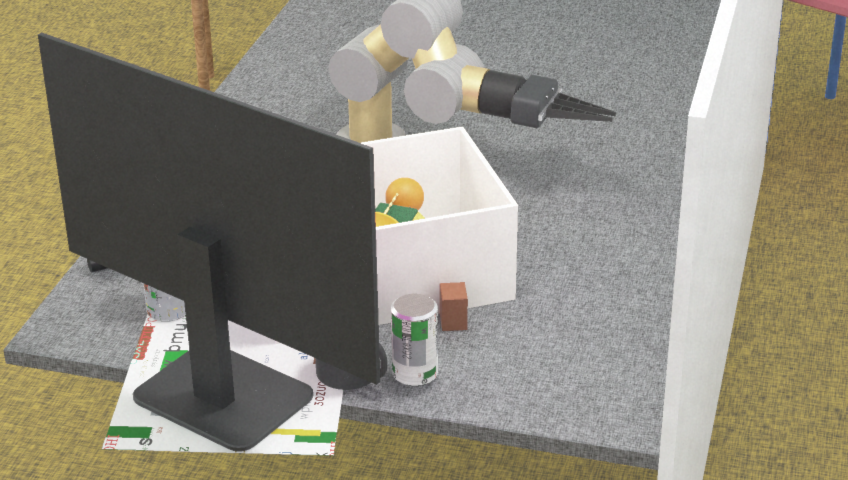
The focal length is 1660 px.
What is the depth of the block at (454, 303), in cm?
250.8
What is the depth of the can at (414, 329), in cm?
240.8
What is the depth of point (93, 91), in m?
2.225
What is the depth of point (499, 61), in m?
3.277
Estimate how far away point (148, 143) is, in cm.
220.5
